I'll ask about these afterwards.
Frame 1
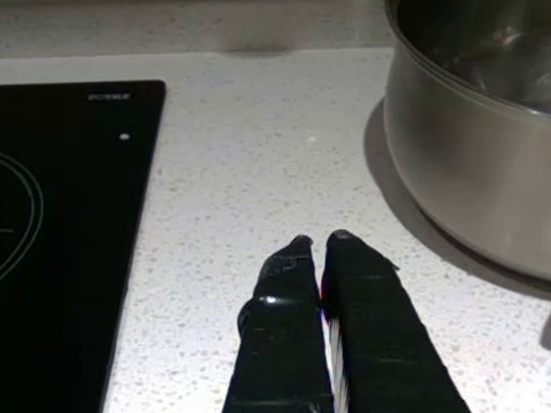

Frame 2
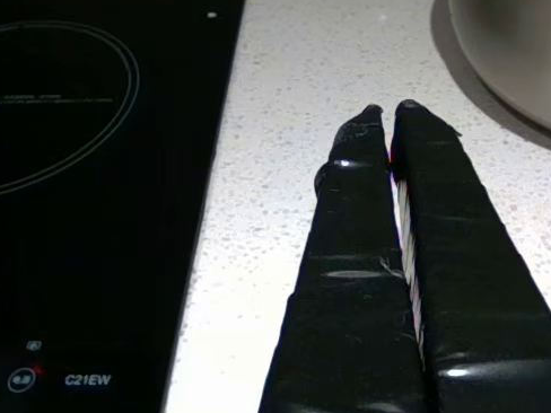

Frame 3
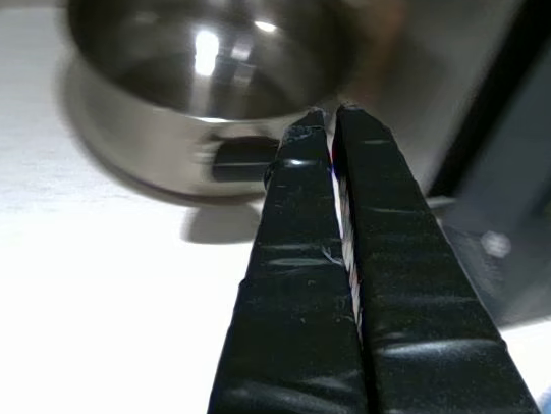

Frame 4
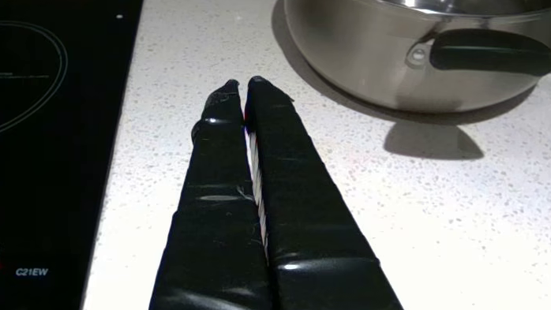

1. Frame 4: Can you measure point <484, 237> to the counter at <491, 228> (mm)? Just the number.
9
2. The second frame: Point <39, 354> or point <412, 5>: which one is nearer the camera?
point <39, 354>
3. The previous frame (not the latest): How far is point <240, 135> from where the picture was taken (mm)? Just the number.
424
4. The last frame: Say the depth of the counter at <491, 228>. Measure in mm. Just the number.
334
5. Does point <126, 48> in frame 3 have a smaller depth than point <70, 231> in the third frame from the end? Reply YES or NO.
NO
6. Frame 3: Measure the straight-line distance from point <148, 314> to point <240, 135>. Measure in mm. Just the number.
137
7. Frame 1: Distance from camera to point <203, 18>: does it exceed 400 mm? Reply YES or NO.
YES
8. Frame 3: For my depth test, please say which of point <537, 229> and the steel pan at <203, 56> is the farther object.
steel pan at <203, 56>
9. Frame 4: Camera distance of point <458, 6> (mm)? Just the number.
438
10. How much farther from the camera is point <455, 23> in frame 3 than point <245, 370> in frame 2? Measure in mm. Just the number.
124
